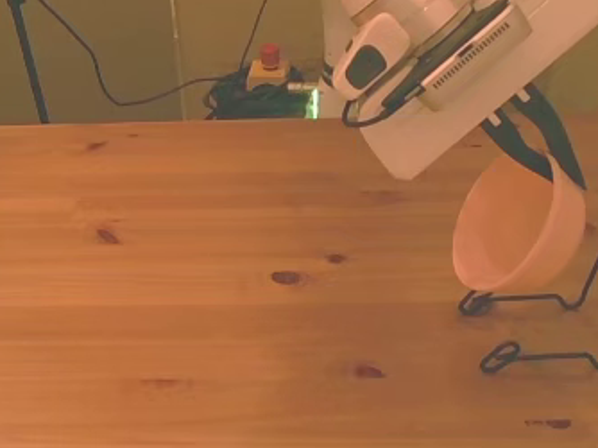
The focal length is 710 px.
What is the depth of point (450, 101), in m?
0.533
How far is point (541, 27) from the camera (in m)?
0.511
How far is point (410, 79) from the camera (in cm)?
52.9
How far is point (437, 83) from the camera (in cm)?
53.3
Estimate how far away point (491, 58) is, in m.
0.521
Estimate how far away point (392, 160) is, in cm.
54.9
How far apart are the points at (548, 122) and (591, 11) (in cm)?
8.5
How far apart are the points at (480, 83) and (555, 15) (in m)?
0.069
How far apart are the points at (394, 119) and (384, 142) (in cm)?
2.0
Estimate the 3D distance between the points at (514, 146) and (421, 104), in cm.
8.0
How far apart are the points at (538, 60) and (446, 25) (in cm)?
7.5
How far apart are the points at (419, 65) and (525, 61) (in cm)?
7.6
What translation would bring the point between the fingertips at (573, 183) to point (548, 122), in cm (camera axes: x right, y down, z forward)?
-2.9, -4.6, -2.2
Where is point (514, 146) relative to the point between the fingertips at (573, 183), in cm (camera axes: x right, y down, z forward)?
-5.2, -2.9, -1.5
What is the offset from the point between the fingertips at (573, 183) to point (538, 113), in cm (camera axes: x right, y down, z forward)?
-3.8, -5.3, -2.3
